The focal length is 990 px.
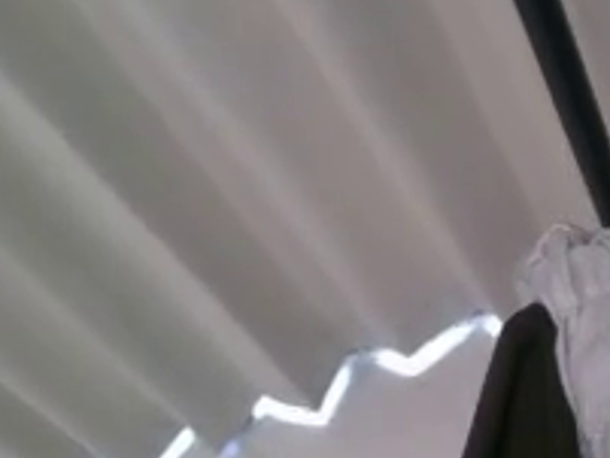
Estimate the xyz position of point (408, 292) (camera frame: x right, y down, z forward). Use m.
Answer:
(0.168, 0.102, 1.563)

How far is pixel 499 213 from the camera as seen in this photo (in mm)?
1459

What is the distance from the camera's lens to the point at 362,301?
1.581m

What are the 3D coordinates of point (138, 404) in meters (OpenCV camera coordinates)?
(-0.270, 0.299, 1.702)

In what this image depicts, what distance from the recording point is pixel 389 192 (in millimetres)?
1442

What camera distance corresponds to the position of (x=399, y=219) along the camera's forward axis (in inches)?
58.10

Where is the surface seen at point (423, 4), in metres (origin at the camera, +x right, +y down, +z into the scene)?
(0.153, -0.277, 1.259)

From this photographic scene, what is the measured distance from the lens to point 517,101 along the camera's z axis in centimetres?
133.3

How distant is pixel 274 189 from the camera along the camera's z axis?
1448 mm

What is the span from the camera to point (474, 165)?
141.0 centimetres

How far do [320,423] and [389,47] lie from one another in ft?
2.216

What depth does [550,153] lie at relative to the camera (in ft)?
4.476

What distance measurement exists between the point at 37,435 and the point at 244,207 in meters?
0.581

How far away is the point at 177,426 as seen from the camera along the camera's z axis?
1740 millimetres
